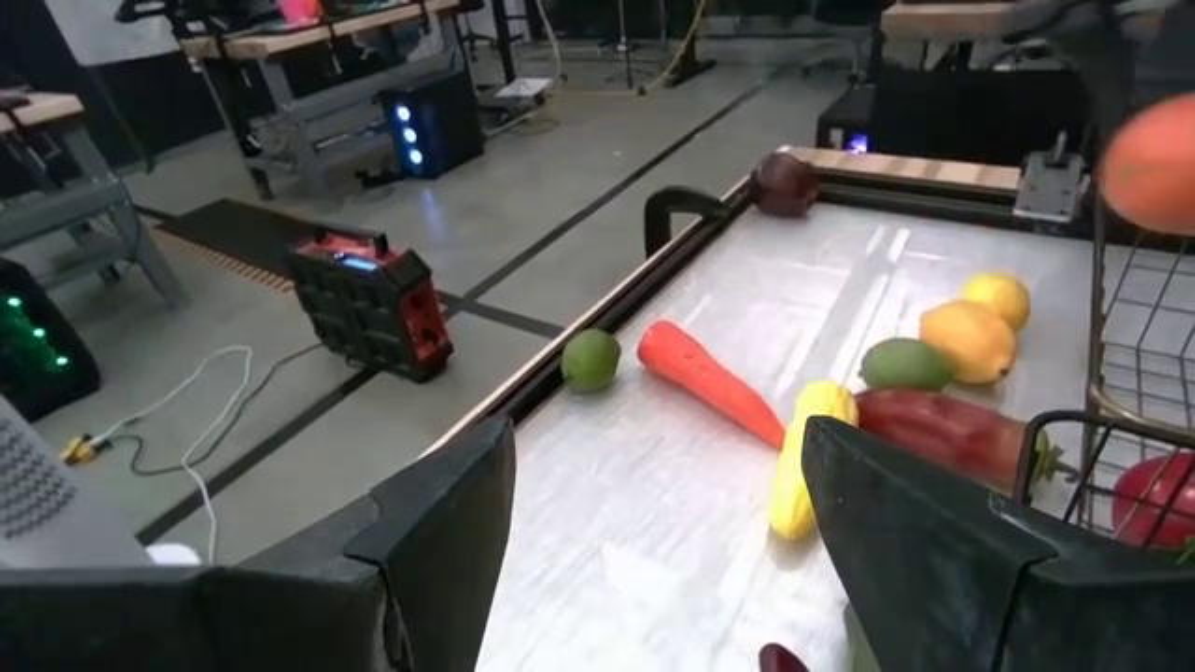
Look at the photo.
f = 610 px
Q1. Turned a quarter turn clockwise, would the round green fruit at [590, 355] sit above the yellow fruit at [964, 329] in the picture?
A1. yes

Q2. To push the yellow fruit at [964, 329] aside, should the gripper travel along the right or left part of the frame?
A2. right

